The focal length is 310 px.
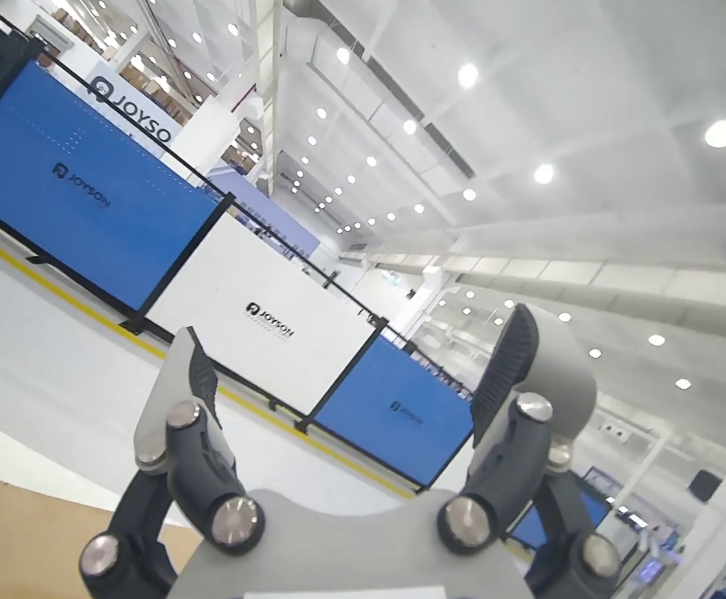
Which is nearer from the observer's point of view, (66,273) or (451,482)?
(66,273)

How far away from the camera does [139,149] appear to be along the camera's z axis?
1.959 metres

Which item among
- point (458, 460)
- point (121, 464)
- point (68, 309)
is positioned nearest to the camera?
point (121, 464)

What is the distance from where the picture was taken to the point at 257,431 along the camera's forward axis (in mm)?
2122

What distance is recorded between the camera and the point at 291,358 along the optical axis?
8.067ft

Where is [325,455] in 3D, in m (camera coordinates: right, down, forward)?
(-0.299, 1.251, 2.471)

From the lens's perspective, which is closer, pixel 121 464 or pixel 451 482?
pixel 121 464

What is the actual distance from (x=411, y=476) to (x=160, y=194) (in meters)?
3.070

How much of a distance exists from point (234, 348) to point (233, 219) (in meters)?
0.942

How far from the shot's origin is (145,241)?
2.071m

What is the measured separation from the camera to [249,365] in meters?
2.386

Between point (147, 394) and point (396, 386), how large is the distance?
1.787m

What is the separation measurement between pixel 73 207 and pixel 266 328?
1.459 metres

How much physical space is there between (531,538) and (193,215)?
440.7 centimetres

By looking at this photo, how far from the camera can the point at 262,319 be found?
7.729 ft

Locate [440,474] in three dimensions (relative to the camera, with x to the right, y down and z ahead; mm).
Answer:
(726, 1693, 2966)

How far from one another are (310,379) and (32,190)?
7.334 ft

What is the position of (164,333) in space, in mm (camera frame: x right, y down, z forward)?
(-1400, 260, 2200)

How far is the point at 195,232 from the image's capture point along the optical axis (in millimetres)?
2140

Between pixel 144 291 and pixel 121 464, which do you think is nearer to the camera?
pixel 121 464

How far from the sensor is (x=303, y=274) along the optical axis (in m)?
2.374

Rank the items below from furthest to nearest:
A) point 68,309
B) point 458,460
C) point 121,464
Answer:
point 458,460, point 68,309, point 121,464

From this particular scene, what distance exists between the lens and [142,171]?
1.988 meters
